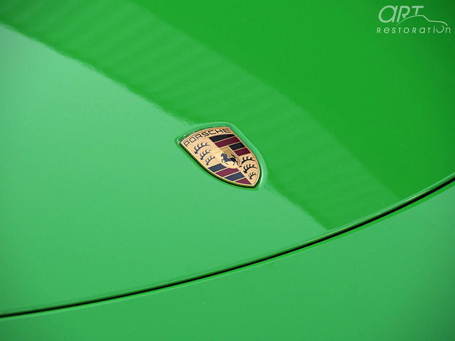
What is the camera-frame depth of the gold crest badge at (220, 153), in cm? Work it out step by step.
Edge pixels: (199, 129), (254, 187)
True span parallel to the image plane: about 6.1 cm
Apparent span = sqrt((254 - 199)^2 + (187 - 129)^2) = 80 px
Focal length: about 3630 px
Distance = focal length * true span / apparent span = 3630 * 6.1 / 80 = 276.8 cm
